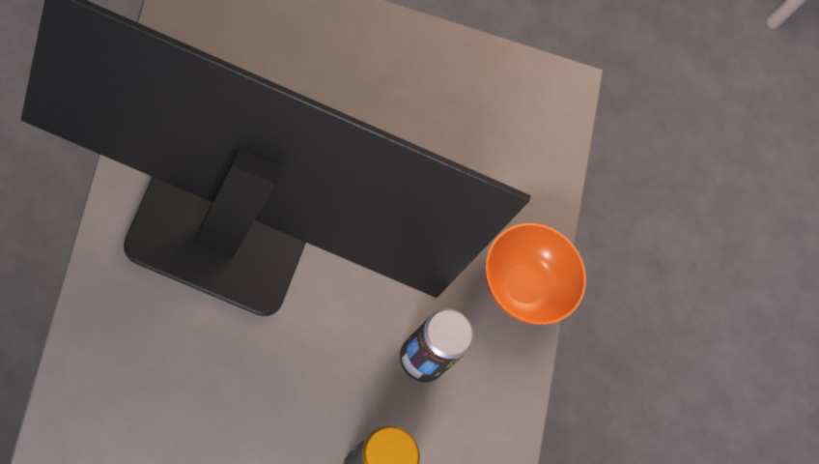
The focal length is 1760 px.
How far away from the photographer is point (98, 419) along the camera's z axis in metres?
2.189

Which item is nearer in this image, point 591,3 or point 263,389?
point 263,389

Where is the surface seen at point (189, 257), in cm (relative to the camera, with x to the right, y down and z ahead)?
(-28.5, 3.3, 228.4)

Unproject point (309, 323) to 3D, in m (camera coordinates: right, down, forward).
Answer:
(-0.131, 0.120, 2.310)

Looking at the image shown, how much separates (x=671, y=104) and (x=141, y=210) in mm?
1564

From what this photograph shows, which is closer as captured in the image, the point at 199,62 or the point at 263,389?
the point at 199,62

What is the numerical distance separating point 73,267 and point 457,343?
1.633 feet

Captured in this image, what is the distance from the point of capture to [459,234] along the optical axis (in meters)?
2.081

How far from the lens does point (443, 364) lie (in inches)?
88.44

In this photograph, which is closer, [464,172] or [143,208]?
[464,172]

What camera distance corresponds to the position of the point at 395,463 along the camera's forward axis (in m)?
2.161

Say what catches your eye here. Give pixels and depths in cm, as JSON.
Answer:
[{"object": "bowl", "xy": [535, 274], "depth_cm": 242.3}]

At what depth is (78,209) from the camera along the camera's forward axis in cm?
313.6

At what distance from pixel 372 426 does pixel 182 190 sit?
1.300 ft

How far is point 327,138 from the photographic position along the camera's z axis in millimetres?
1972

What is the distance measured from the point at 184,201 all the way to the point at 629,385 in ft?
4.195

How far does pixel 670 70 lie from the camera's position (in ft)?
11.780

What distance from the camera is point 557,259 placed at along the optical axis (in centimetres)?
242.3
